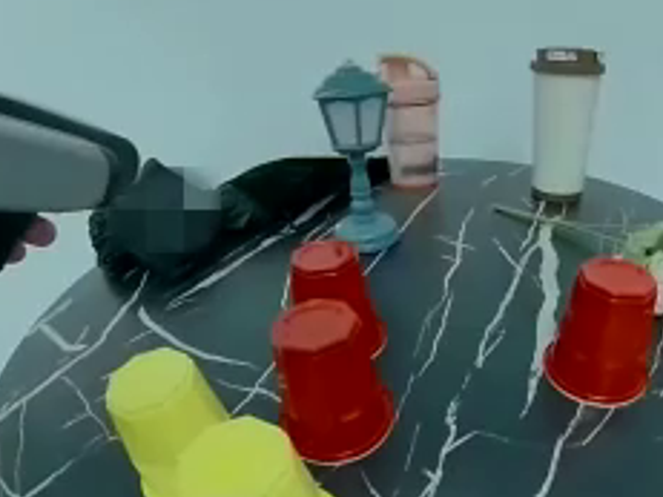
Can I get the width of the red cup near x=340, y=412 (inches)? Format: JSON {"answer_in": 2.1}
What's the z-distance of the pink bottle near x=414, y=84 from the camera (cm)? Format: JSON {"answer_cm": 53.4}
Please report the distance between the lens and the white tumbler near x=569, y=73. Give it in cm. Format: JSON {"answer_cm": 43.3}
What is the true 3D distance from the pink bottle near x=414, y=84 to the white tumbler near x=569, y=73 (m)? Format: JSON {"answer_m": 0.201}
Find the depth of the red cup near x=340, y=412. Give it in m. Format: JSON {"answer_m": 0.236}
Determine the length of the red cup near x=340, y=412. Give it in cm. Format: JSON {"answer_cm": 9.5}
